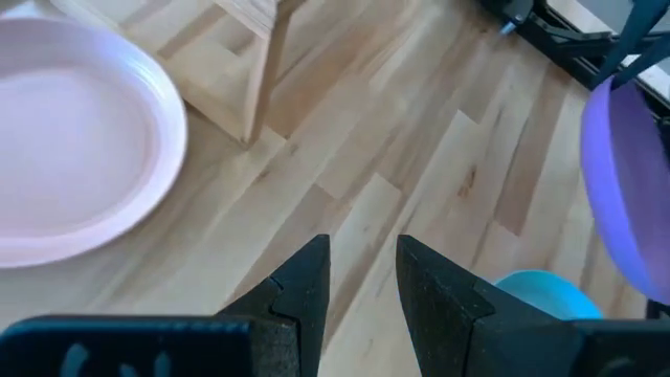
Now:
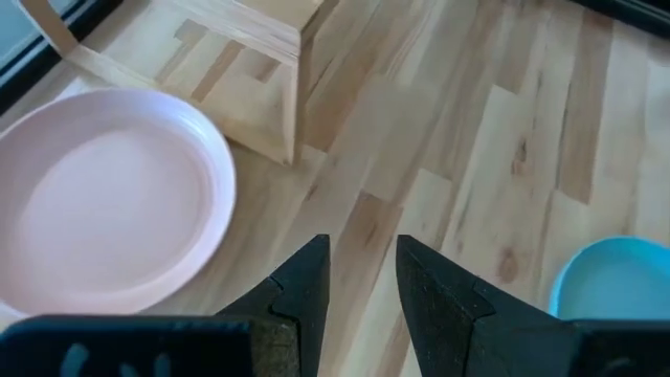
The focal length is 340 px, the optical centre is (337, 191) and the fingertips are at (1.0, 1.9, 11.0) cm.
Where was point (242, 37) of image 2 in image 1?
[223, 0]
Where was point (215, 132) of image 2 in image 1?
[172, 91]
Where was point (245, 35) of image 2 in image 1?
[227, 0]
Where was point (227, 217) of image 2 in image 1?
[168, 183]
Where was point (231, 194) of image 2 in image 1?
[178, 159]
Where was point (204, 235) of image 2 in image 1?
[139, 197]
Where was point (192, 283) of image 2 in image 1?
[118, 242]
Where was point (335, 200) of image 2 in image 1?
[285, 188]
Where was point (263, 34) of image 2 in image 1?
[243, 1]
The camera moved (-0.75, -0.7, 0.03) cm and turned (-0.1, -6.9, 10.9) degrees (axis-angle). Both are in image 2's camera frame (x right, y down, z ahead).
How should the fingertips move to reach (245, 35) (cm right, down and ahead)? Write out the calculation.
Match in image 1: (227, 0)
Lens distortion: small
Without the rotation = (227, 0) rotated by (0.1, 6.9, -10.9) degrees = (238, 26)
Disparity in y = 26 - 35 = -9 px, too small to triangulate
Depth by eye ≈ 18.2 cm
Right of the camera = (x - centre x) · depth / focal length = (245 - 337) · 18.2 / 340 = -4.9 cm
Down from the camera = (y - centre y) · depth / focal length = (35 - 191) · 18.2 / 340 = -8.4 cm
From the fingertips = (right, down, depth) - fingertips = (-4.9, -8.4, 18.2) - (1.0, 1.9, 11.0) = (-5.9, -10.3, 7.2) cm
Between the fingers? no
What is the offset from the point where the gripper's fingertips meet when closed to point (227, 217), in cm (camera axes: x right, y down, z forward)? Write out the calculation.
Match in image 1: (168, 183)
Lens distortion: small
Without the rotation = (168, 183) rotated by (0.1, 6.9, -10.9) degrees = (218, 210)
Disparity in x = 218 - 227 = -9 px, too small to triangulate
Depth by eye ≈ 26.9 cm
Right of the camera = (x - centre x) · depth / focal length = (227 - 337) · 26.9 / 340 = -8.7 cm
Down from the camera = (y - centre y) · depth / focal length = (217 - 191) · 26.9 / 340 = 2.1 cm
From the fingertips = (right, down, depth) - fingertips = (-8.7, 2.1, 26.9) - (1.0, 1.9, 11.0) = (-9.7, 0.2, 15.9) cm
Between the fingers? no
